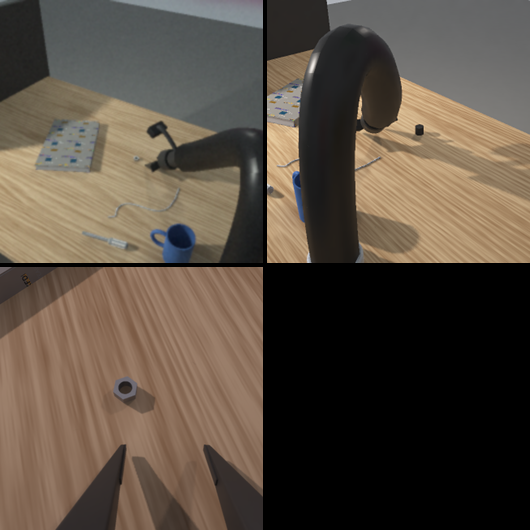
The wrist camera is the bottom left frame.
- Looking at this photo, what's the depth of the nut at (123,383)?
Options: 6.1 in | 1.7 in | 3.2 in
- 6.1 in
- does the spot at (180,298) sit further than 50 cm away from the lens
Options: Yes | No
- No
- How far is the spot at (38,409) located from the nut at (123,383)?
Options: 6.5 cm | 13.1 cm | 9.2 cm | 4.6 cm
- 6.5 cm
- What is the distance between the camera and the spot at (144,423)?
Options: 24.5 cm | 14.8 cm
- 14.8 cm
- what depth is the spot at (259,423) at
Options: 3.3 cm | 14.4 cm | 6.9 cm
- 14.4 cm
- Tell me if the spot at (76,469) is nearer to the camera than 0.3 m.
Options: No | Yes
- Yes
